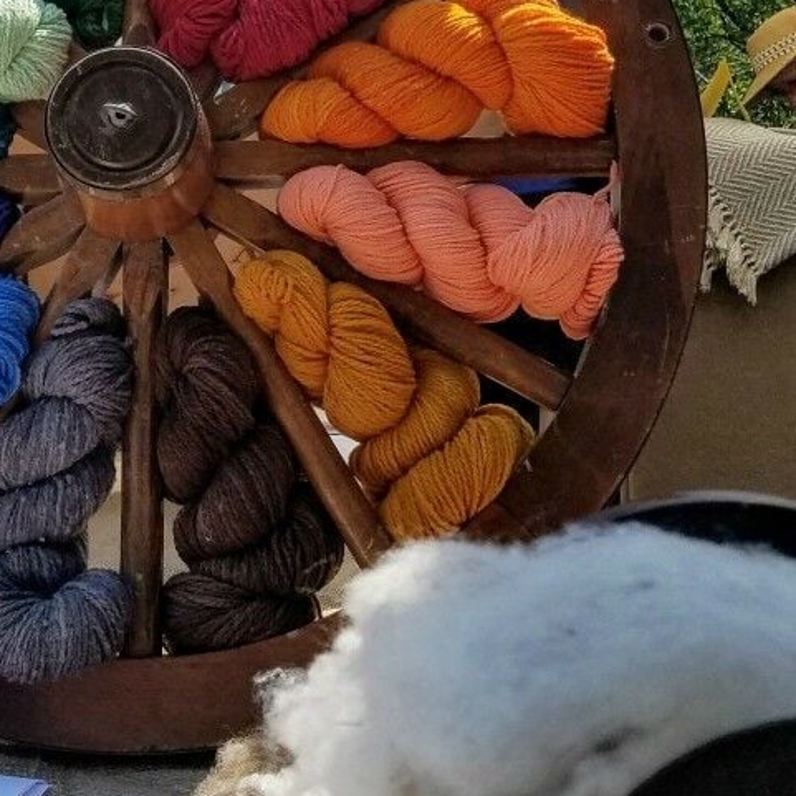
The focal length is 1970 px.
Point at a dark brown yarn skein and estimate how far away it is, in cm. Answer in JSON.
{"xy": [234, 498], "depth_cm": 130.0}
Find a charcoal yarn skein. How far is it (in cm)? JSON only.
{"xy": [53, 507], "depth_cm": 130.0}
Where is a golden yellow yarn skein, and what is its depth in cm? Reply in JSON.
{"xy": [388, 398], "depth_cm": 129.3}
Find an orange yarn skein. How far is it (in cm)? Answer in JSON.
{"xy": [454, 73], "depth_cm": 130.9}
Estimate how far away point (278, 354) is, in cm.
133.7
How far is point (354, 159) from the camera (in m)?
1.341
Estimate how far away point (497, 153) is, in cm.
133.9
